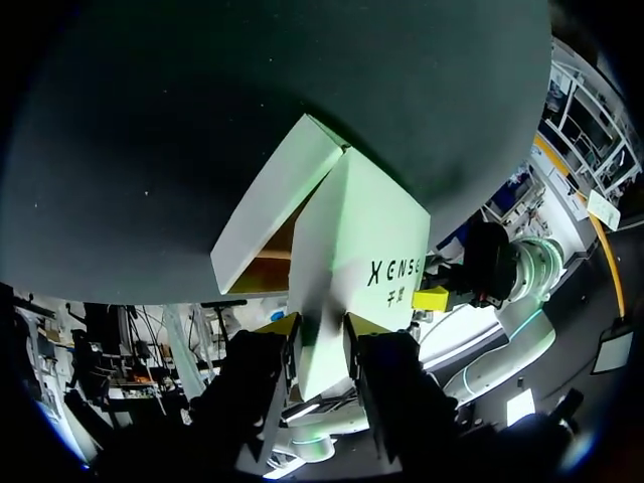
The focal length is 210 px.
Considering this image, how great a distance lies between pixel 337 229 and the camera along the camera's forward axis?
94 millimetres

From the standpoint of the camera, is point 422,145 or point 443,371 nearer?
point 422,145

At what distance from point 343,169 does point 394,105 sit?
83 millimetres

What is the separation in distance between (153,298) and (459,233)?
4.55m

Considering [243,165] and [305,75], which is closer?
[305,75]

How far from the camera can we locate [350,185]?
9.6 cm

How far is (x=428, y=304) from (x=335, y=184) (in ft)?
0.60

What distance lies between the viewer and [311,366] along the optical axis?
97mm

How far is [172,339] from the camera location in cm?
71.7

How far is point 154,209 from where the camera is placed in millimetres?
107

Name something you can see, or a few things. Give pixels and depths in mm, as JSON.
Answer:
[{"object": "lid", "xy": [363, 230], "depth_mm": 111}]

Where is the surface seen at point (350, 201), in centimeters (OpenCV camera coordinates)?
(1.3, -1.6, 9.8)

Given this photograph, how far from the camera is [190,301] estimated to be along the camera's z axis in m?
0.23

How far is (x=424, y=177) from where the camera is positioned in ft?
0.76

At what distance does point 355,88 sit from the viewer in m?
0.10

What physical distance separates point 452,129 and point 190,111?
9.01 inches

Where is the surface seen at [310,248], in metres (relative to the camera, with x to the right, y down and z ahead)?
(-0.006, 0.006, 0.102)

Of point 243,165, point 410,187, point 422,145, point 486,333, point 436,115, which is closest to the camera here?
point 243,165
